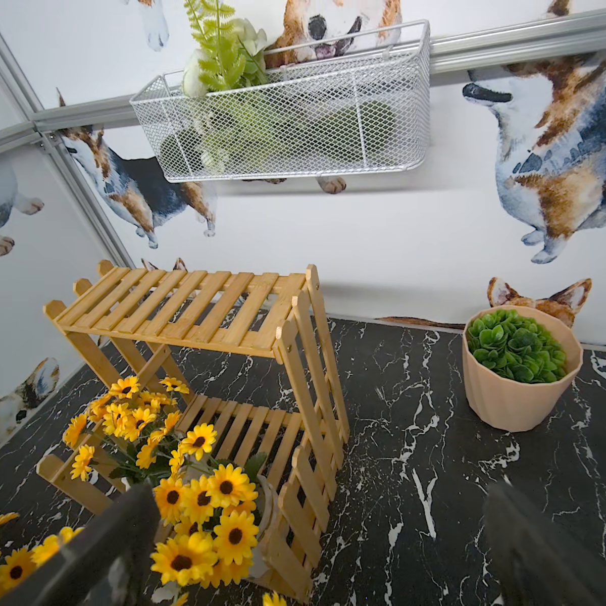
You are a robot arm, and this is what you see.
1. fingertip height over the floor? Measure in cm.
approx. 37.9 cm
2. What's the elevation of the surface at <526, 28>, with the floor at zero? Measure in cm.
approx. 42.1 cm
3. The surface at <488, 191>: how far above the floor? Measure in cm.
approx. 23.9 cm
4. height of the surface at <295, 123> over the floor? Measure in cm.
approx. 38.3 cm
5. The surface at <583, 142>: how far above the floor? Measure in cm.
approx. 29.7 cm
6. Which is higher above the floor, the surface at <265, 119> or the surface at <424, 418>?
the surface at <265, 119>
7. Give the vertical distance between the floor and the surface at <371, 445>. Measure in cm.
approx. 0.0 cm
